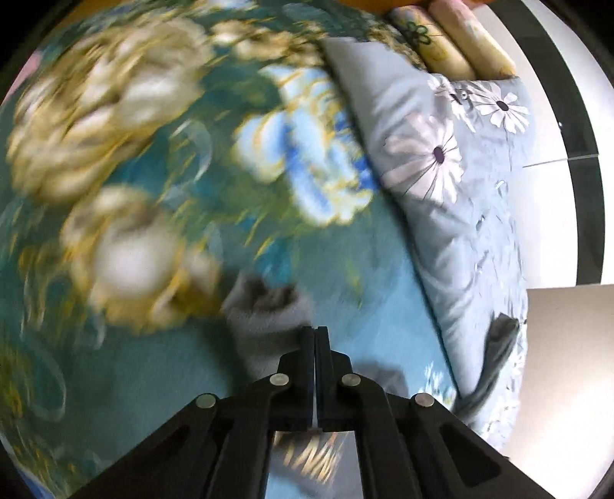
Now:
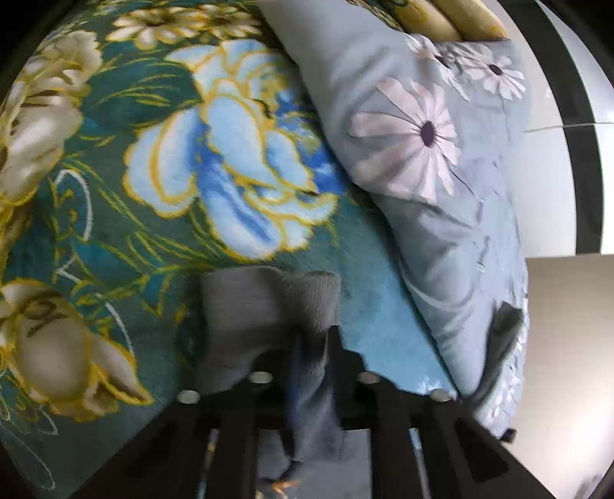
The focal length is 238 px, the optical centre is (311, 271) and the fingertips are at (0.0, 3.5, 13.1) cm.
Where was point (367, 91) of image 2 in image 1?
[398, 121]
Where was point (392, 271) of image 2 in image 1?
[408, 256]
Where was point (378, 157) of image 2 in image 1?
[403, 168]
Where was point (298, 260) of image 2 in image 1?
[344, 231]
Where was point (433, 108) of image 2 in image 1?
[443, 136]
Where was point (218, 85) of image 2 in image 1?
[296, 100]
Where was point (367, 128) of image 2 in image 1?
[396, 147]
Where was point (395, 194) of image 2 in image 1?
[412, 194]
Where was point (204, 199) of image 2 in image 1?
[288, 175]
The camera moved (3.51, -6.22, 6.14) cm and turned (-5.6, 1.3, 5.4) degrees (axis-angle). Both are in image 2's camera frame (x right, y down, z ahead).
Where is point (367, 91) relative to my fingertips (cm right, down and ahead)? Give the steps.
Same point in image 1: (398, 121)
Lens distortion: too large to triangulate
Depth by eye ≈ 14.9 cm
Right of the camera ≈ 4.6 cm
Down from the camera ≈ -14.7 cm
From the fingertips = (right, down, depth) − fingertips = (4.6, -14.7, 14.9) − (0.0, 3.5, 13.1) = (4.6, -18.2, 1.8) cm
Between the fingers? no
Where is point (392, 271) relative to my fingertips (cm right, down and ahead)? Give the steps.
Same point in image 1: (408, 256)
Lens distortion: small
Corrected for the turn = (408, 256) rotated by (5.6, -1.3, -5.4) degrees = (400, 224)
Shift in y = 224 − 271 = -47 px
Pixels from centre = 224 − 271 = -47 px
Depth = (focal length × move down − pixels from centre × move ahead) ÷ shift = (238 × (-6.22) − (-47) × 6.14) ÷ (-47) = (-1480.36 − (-288.58)) ÷ (-47) = -1191.78 ÷ (-47) = 25.4 cm
Right of the camera ≈ 9.0 cm
Down from the camera ≈ 0.1 cm
From the fingertips = (right, down, depth) − fingertips = (9.0, 0.1, 25.4) − (0.0, 3.5, 13.1) = (9.0, -3.4, 12.3) cm
Between the fingers? no
